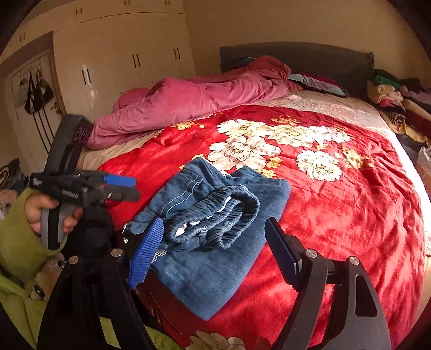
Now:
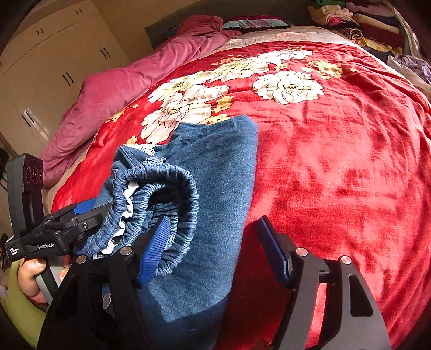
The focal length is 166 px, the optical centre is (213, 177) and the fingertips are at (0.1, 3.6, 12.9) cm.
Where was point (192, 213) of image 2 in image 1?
[250, 220]
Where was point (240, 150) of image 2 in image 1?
[279, 199]
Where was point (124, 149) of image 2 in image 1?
[207, 164]
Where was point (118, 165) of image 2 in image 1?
[200, 176]
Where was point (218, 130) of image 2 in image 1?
[269, 183]
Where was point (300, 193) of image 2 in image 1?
[300, 230]
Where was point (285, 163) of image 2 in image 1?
[297, 213]
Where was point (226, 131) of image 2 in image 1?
[274, 185]
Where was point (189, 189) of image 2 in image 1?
[255, 210]
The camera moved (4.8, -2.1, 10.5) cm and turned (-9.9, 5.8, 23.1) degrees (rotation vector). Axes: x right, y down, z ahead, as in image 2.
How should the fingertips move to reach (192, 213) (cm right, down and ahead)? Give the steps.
Match in image 1: (250, 220)
Lens distortion: too large to triangulate
Estimated depth ≈ 11.0 cm
Right of the camera = (x − centre x) × depth / focal length = (192 − 213) × 11.0 / 166 = -1.4 cm
Down from the camera = (y − centre y) × depth / focal length = (213 − 177) × 11.0 / 166 = 2.4 cm
From the fingertips = (right, down, depth) − fingertips = (-1.4, 2.4, 11.0) − (0.1, 3.6, 12.9) = (-1.5, -1.2, -1.9) cm
If I closed now, would that point be between the fingertips? maybe
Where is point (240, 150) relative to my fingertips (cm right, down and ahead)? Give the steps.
Match in image 1: (279, 199)
Lens distortion: too large to triangulate
Estimated depth ≈ 13.2 cm
Right of the camera = (x − centre x) × depth / focal length = (240 − 213) × 13.2 / 166 = 2.1 cm
Down from the camera = (y − centre y) × depth / focal length = (150 − 177) × 13.2 / 166 = -2.1 cm
From the fingertips = (right, down, depth) − fingertips = (2.1, -2.1, 13.2) − (0.1, 3.6, 12.9) = (2.0, -5.7, 0.3) cm
If I closed now, would that point be between the fingertips? no
